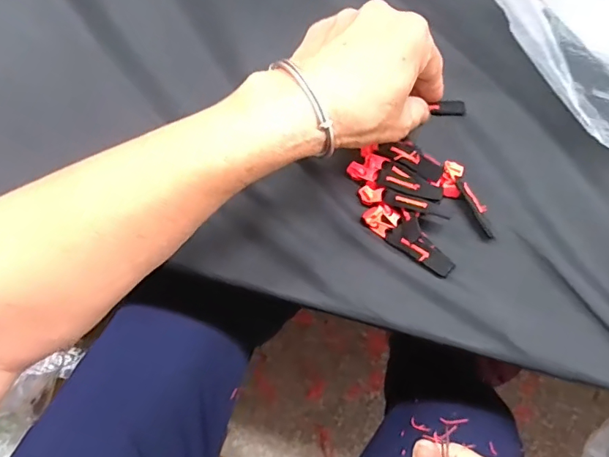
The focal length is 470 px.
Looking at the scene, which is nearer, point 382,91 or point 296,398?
point 382,91

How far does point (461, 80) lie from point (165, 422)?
0.363 metres

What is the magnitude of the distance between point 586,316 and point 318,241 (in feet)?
0.620

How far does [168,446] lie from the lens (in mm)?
401

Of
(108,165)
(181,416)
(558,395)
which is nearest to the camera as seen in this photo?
(108,165)

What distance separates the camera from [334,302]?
32.1cm

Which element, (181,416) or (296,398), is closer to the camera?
(181,416)

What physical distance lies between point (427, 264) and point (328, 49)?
5.95 inches

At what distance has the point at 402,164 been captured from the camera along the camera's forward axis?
0.323 meters

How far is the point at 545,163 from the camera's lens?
0.336 m

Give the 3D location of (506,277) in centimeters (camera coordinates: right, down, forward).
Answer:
(14.1, 3.4, 32.1)

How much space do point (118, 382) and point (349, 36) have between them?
0.326 meters

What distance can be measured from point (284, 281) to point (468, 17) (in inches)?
9.96

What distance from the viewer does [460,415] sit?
40.5 centimetres

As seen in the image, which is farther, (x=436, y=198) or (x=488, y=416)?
(x=488, y=416)

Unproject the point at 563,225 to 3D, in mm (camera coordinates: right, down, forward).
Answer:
(188, -2, 331)

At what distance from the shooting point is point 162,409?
0.403 metres

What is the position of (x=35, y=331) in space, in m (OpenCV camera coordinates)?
(-0.127, 0.049, 0.234)

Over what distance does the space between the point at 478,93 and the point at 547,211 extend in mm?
101

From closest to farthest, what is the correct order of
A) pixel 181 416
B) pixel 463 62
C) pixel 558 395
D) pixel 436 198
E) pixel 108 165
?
pixel 108 165 → pixel 436 198 → pixel 463 62 → pixel 181 416 → pixel 558 395

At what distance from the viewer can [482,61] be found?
0.351 metres

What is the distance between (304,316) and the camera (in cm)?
107.5

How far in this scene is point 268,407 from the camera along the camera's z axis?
1.031 m
